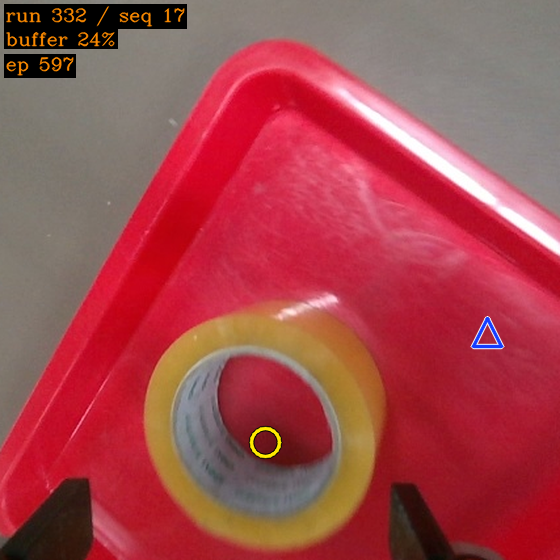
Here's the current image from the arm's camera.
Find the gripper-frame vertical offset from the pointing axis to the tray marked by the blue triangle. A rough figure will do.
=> 0.04 m up.
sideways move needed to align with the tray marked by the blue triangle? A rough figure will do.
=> 0.11 m right.
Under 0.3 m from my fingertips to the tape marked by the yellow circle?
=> Yep.
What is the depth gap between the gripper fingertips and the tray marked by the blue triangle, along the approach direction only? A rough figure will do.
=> About 0.08 m.
